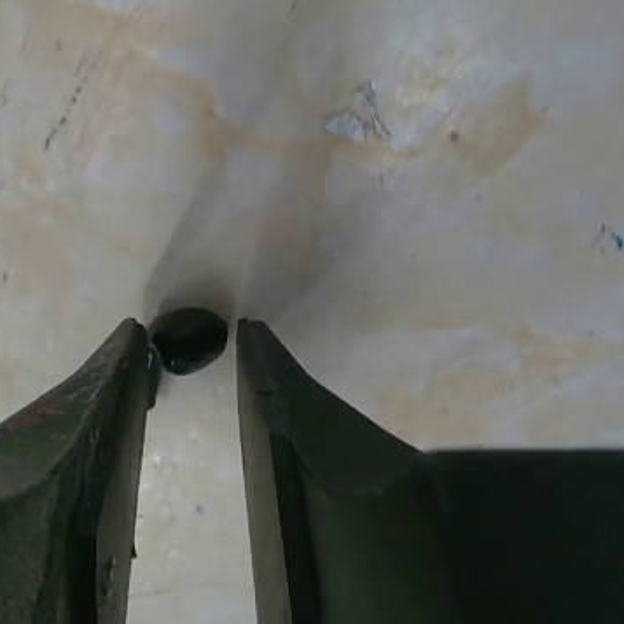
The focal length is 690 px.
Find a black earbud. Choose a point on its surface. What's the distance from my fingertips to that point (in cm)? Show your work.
Where the fingertips would meet: pixel (195, 331), depth ≈ 14.9 cm
Black earbud: pixel (189, 339), depth ≈ 15.2 cm
Ahead = object depth - fingertip depth = 15.2 - 14.9 = 0.3 cm
Right of the fingertips ≈ -0.1 cm
Down from the fingertips ≈ 0.2 cm
Straight-line distance = sqrt(ahead^2 + right^2 + down^2) = sqrt(0.3^2 + (-0.1)^2 + 0.2^2) = 0.4 cm
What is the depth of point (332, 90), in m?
0.128
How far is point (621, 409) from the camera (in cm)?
15.3
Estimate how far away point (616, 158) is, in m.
0.128
